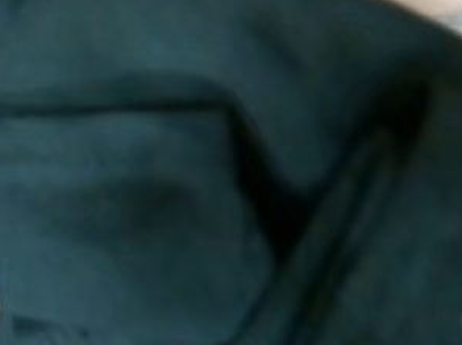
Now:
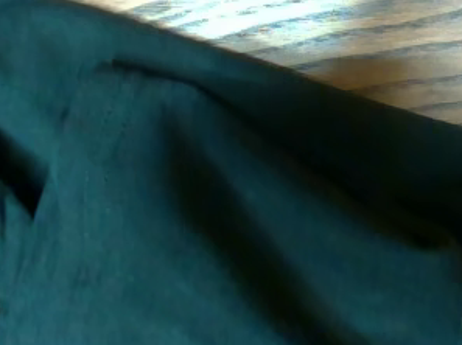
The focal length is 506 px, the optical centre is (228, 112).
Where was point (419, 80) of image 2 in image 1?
out of view
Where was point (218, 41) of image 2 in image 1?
out of view
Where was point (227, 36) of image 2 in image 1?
out of view
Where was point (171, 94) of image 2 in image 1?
out of view
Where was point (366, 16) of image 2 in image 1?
out of view
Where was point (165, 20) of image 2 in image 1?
out of view
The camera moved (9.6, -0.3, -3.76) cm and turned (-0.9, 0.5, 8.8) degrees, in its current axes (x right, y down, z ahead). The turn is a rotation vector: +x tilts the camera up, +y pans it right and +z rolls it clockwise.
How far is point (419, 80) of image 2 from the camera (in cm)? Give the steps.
Same point in image 1: out of view, so can't triangulate
Estimated depth ≈ 17.5 cm
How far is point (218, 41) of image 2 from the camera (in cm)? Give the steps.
Same point in image 1: out of view, so can't triangulate
Estimated depth ≈ 18.8 cm
